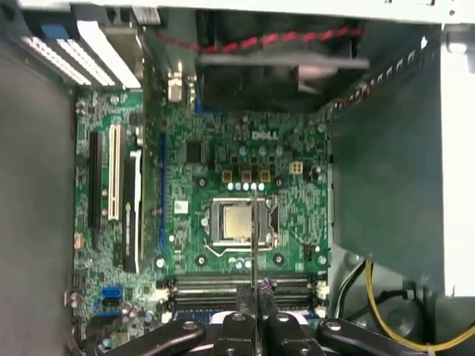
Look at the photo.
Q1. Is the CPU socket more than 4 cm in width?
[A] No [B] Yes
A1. [B] Yes

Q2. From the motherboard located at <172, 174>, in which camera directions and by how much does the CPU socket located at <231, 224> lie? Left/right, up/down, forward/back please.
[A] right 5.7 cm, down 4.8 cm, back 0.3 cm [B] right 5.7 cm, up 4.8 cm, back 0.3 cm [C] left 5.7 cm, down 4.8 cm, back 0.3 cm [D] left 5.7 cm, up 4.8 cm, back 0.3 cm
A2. [A] right 5.7 cm, down 4.8 cm, back 0.3 cm

